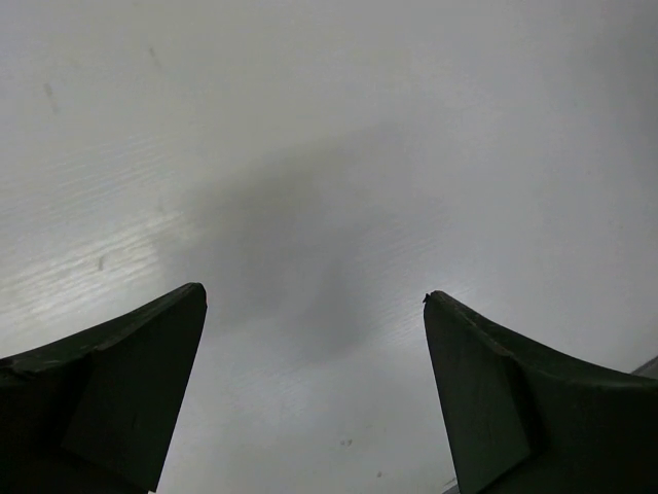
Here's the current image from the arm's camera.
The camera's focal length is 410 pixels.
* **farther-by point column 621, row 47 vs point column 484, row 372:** 264 mm
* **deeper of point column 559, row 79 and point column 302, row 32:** point column 559, row 79
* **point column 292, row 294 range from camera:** 283 mm
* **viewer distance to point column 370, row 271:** 299 mm
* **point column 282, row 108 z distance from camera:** 273 mm
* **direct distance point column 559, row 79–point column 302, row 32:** 223 mm
